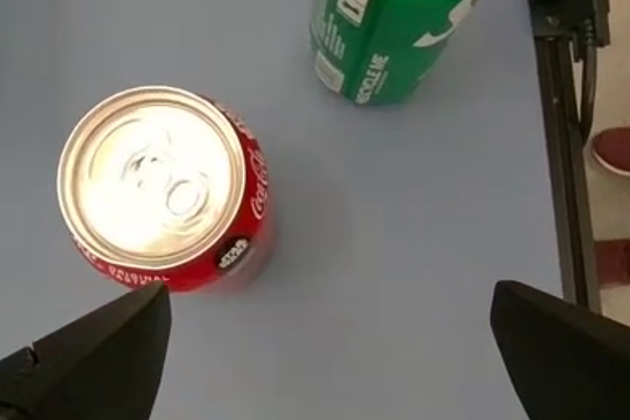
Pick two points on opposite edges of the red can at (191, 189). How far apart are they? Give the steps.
Actual size ~ 6.1 cm
Edges: (58, 189), (269, 189)
Apparent size = 269 - 58 = 211 px
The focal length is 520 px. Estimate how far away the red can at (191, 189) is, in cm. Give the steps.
Distance from the camera = focal length * actual size / apparent size = 520 * 6.1 / 211 = 15.0 cm
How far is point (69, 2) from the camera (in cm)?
28.4
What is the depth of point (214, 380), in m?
0.256
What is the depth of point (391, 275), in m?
0.265
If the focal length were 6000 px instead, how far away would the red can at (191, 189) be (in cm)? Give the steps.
Distance from the camera = focal length * actual size / apparent size = 6000 * 6.1 / 211 = 173.5 cm
